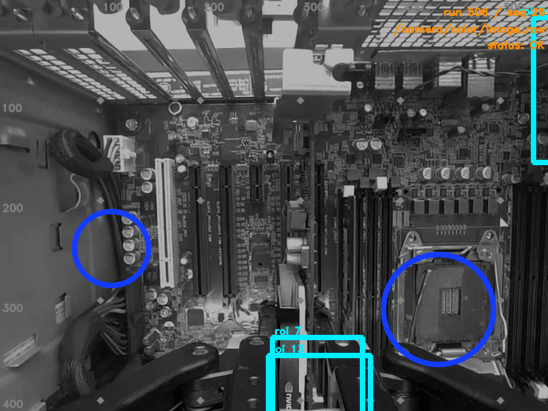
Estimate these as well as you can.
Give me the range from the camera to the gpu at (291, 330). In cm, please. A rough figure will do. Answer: approximately 13 cm
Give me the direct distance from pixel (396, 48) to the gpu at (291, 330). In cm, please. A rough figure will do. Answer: approximately 17 cm
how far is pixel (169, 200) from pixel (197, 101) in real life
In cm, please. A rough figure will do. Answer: approximately 7 cm
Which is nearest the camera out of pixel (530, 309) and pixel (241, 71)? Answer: pixel (241, 71)
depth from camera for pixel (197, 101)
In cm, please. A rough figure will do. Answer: approximately 23 cm
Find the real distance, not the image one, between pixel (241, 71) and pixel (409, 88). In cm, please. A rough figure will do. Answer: approximately 11 cm
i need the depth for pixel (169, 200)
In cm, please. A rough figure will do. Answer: approximately 22 cm
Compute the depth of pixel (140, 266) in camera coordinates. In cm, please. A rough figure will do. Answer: approximately 23 cm
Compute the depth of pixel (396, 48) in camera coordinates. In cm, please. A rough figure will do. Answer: approximately 19 cm
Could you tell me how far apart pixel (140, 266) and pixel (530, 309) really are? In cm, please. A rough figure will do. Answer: approximately 28 cm
